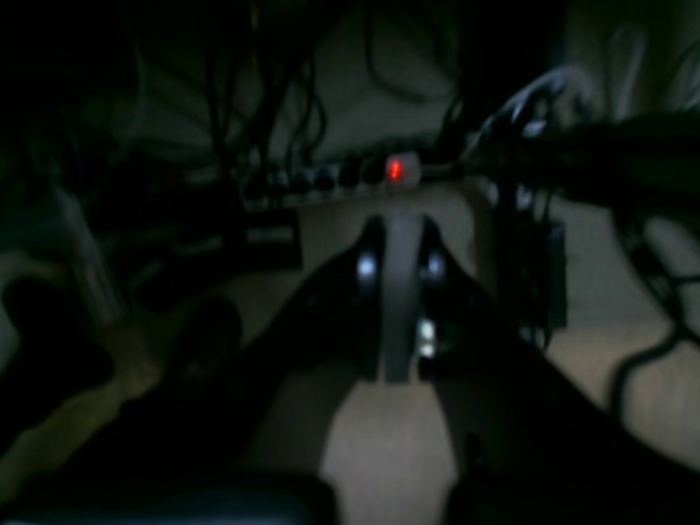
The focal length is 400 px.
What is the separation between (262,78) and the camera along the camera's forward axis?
0.31m

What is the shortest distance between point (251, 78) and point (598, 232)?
30.4 cm

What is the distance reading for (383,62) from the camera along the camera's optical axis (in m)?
0.29

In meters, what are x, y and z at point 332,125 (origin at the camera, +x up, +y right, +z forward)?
(0.107, -0.012, 0.313)

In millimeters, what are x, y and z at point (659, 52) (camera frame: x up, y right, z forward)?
(157, 231, 271)

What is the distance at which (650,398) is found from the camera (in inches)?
13.40

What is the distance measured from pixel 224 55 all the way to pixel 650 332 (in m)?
0.42

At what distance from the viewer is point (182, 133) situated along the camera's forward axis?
33.4 cm

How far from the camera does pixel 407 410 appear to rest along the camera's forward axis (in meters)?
0.41

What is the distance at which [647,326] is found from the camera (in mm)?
323

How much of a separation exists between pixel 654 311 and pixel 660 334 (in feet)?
0.08

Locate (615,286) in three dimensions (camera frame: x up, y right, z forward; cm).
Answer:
(-2.1, 22.9, 31.9)

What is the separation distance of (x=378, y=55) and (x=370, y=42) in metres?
0.01

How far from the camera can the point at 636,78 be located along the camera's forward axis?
0.28m

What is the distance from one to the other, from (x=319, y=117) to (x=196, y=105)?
0.10m

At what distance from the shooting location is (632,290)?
31.6 cm

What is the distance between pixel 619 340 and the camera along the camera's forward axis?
0.33 meters
